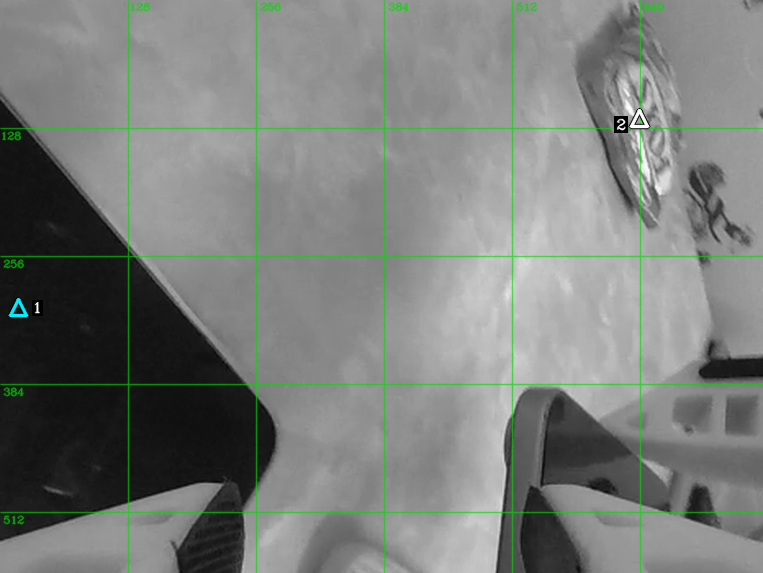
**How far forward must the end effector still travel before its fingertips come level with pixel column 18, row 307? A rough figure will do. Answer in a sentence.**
The approach depth from the fingertips to pixel column 18, row 307 is about 0.04 m.

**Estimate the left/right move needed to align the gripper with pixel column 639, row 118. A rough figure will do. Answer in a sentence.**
The left/right displacement of pixel column 639, row 118 relative to the tool tip is 0.18 m right.

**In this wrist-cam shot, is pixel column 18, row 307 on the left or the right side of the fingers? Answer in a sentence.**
Relative to my fingers, pixel column 18, row 307 is on my left.

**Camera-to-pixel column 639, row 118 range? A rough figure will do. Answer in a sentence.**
From the lens, pixel column 639, row 118 is about 0.45 m away.

